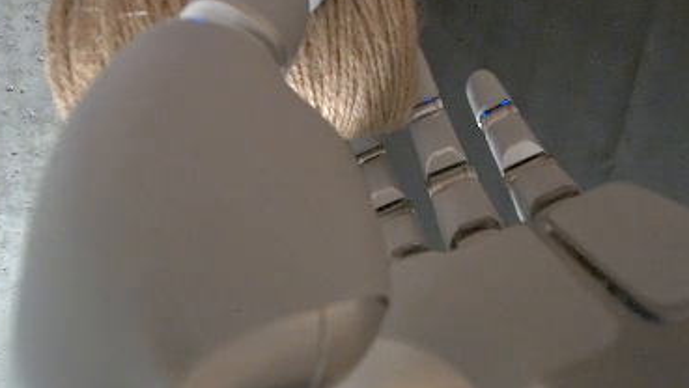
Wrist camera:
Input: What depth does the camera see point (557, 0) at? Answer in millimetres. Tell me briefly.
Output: Roughly 390 mm.
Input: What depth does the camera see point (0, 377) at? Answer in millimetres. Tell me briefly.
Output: Roughly 811 mm.
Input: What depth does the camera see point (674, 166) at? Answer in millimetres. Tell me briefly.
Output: Roughly 356 mm.
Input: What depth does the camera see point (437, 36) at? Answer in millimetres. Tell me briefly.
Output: Roughly 489 mm.
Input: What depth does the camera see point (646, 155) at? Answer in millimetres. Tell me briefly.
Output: Roughly 369 mm.
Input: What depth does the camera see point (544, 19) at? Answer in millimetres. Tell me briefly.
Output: Roughly 402 mm.
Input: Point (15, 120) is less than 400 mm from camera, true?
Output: No.
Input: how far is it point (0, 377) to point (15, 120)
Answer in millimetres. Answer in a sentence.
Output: The distance is about 453 mm.
